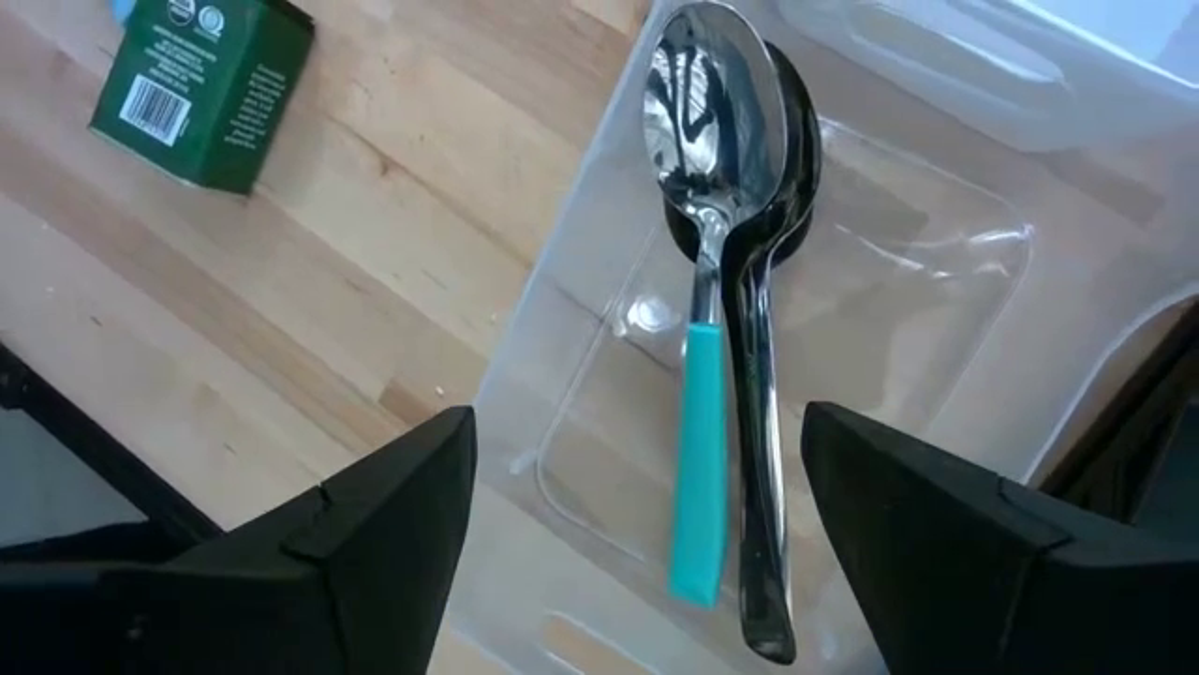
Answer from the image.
the teal utensil handle seen at (701,486) grasp width	1.6 cm
the teal utensil handle seen at (701,486) distance from viewpoint	20.1 cm
